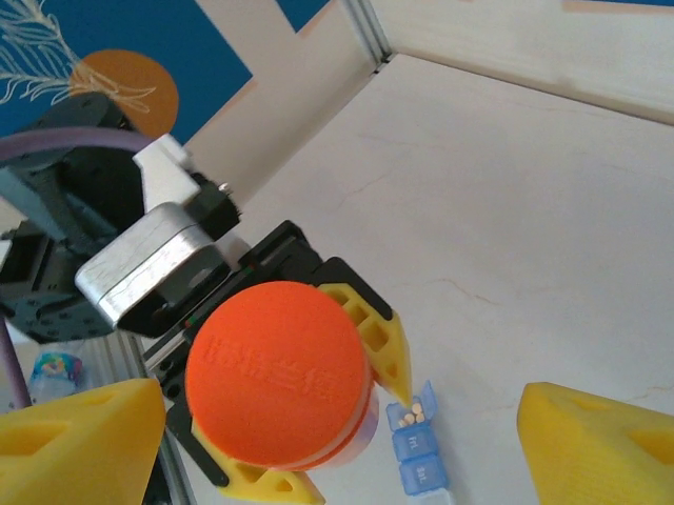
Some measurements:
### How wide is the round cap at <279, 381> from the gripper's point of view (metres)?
0.048 metres.

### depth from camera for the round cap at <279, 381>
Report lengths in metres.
0.109 metres.

